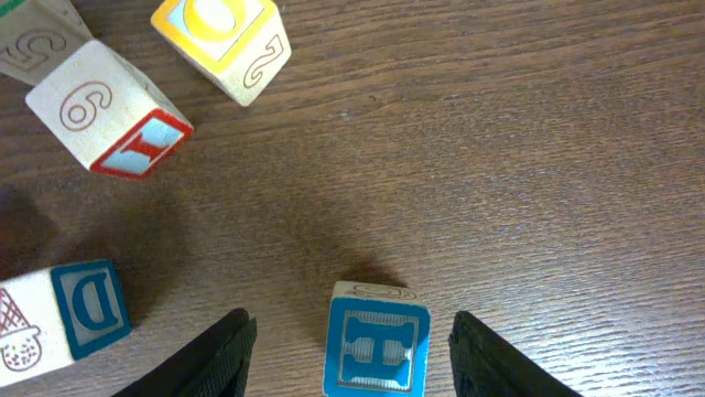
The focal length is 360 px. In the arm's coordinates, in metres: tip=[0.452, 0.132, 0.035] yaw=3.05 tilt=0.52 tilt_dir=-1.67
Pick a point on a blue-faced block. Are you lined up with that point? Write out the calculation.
Blue-faced block: at (380, 315)
Where the gripper would land: (348, 320)
Gap right in the picture ≈ 0.009 m
Gap up in the picture ≈ 0.001 m
Picture right, in the arm's axes = (cos(yaw), sin(yaw)) = (cos(3.05), sin(3.05)) = (-0.996, 0.091)
Picture up, in the arm's axes = (-sin(yaw), cos(yaw)) = (-0.091, -0.996)
Move = gap right · picture right + gap up · picture up = 0.009 · (-0.996, 0.091) + 0.001 · (-0.091, -0.996) = (-0.009, 0.000) m
Goal = tip + move = (0.452, 0.132) + (-0.009, 0.000) = (0.443, 0.132) m
Distance to move = √((-0.009)² + 0.000²) = 0.009 m
Lined up (within 0.02 m)? 0.009 < 0.02, so yes
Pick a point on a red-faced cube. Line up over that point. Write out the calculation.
Red-faced cube: at (96, 100)
Where the gripper would land: (348, 320)
Gap right in the picture ≈ -0.078 m
Gap up in the picture ≈ 0.065 m
Picture right, in the arm's axes = (cos(yaw), sin(yaw)) = (cos(3.05), sin(3.05)) = (-0.996, 0.091)
Picture up, in the arm's axes = (-sin(yaw), cos(yaw)) = (-0.091, -0.996)
Move = gap right · picture right + gap up · picture up = -0.078 · (-0.996, 0.091) + 0.065 · (-0.091, -0.996) = (0.072, -0.072) m
Goal = tip + move = (0.452, 0.132) + (0.072, -0.072) = (0.524, 0.060) m
Distance to move = √(0.072² + (-0.072)²) = 0.102 m
Lined up already (within 0.02 m)? 0.102 ≥ 0.02, so no
